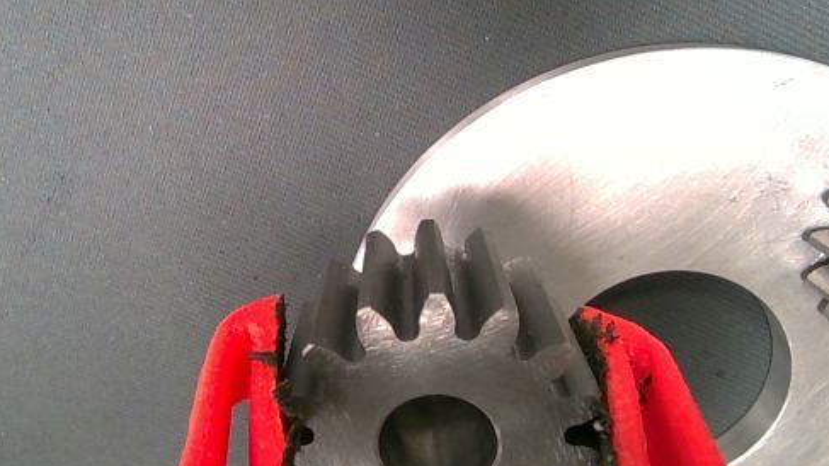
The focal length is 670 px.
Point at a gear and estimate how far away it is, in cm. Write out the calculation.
Pixel: (440, 424)
Edges: (295, 408), (595, 381)
Apparent size = √((595 - 295)² + (408 - 381)²) = 301 px
Physical size ≈ 3.6 cm
Distance from the camera = focal length × physical size / apparent size = 670 × 3.6 / 301 = 8.0 cm
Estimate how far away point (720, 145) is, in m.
0.124
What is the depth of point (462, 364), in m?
0.077
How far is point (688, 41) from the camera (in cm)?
12.5
